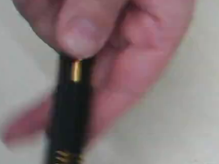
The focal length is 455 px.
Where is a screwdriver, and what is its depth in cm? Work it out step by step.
Location: (66, 123)
Edge pixels: (50, 123), (86, 128)
Apparent size = sqrt((86 - 50)**2 + (128 - 123)**2) = 36 px
Real size ~ 1.5 cm
Distance = focal length * real size / apparent size = 455 * 1.5 / 36 = 19.0 cm
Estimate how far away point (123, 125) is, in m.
0.34
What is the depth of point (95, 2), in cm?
15.7
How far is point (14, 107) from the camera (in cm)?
34.7
